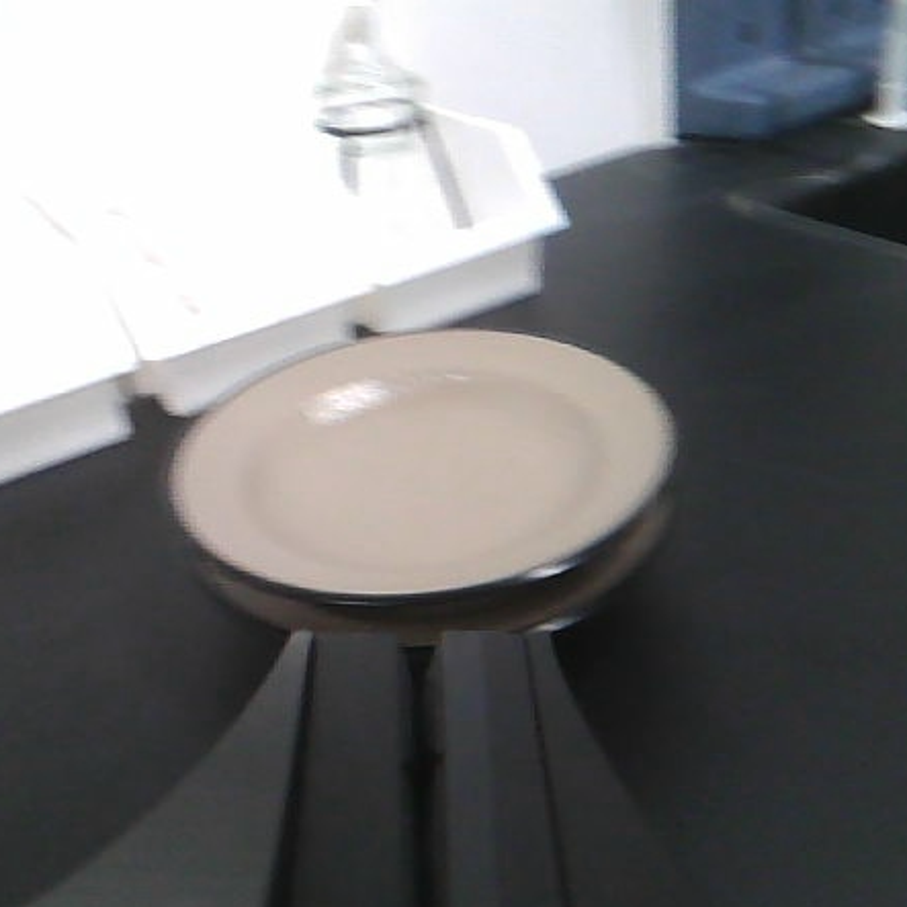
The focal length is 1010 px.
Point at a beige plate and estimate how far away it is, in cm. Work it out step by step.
Pixel: (412, 465)
Edges: (172, 493), (673, 435)
Apparent span = sqrt((673 - 172)^2 + (493 - 435)^2) = 504 px
True span: about 22.2 cm
Distance from the camera = focal length * true span / apparent span = 1010 * 22.2 / 504 = 44.5 cm
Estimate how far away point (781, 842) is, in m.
0.347
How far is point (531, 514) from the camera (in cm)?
44.7
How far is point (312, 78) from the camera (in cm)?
82.8
